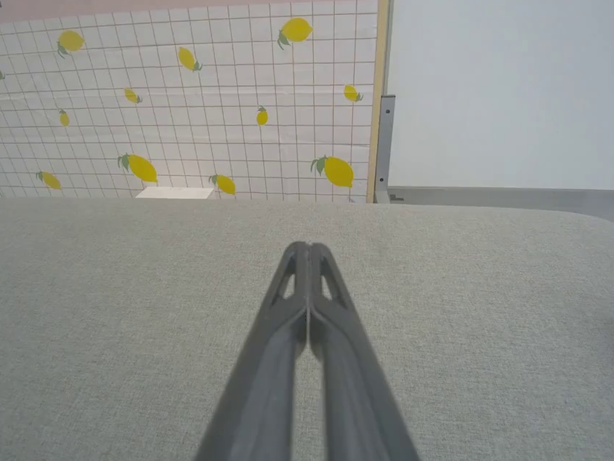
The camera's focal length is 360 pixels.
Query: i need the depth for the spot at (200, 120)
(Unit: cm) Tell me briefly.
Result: Close to 96.3cm.
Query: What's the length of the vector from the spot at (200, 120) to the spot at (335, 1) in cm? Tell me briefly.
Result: Close to 45.4cm.
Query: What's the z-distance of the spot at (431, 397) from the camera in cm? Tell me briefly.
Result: 24.5cm, roughly.
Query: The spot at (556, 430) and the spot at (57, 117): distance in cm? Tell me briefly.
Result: Roughly 126.6cm in a straight line.
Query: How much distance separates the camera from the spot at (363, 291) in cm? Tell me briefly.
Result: The depth is 33.2cm.
